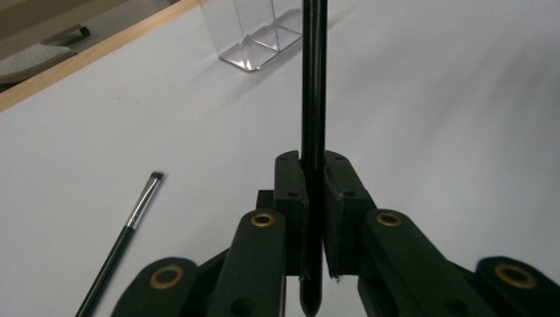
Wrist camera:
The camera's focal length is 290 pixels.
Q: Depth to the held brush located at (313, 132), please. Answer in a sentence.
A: In this image, the depth of the held brush located at (313, 132) is roughly 0.080 m.
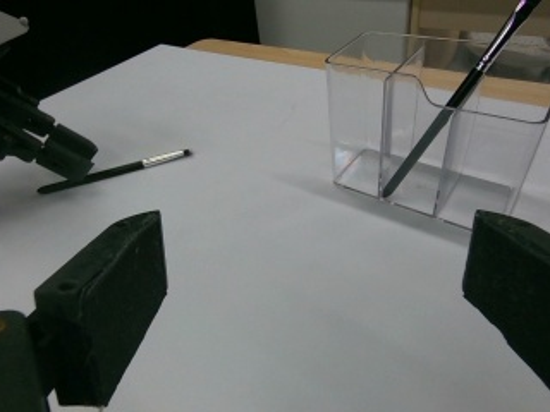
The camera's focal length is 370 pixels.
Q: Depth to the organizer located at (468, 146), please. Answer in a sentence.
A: In this image, the depth of the organizer located at (468, 146) is roughly 0.209 m.
